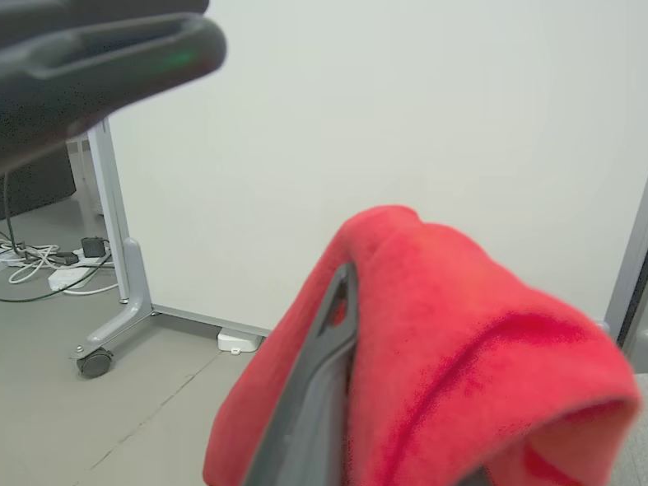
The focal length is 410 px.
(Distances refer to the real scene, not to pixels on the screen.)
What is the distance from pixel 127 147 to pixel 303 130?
1.319 ft

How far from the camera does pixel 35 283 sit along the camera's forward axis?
1301 millimetres

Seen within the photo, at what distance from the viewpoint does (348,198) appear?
0.719 m

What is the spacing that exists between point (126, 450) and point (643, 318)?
898 mm

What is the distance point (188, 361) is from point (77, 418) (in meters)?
0.226

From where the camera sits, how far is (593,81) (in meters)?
0.511

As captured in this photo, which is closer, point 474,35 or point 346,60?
point 474,35

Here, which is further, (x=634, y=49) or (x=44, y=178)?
(x=44, y=178)

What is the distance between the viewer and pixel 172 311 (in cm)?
100.7

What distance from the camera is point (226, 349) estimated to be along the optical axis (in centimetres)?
97.0

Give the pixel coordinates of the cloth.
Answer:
[472,340]

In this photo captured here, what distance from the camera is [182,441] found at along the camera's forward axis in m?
0.733

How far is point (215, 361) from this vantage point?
0.937 metres

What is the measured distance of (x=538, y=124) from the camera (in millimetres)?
557

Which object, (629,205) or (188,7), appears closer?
(188,7)

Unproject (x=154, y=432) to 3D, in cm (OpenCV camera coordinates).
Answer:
(-30.8, 34.5, 75.4)

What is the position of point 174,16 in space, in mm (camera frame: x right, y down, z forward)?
(-36, -55, 102)

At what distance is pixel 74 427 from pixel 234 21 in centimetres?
77.3
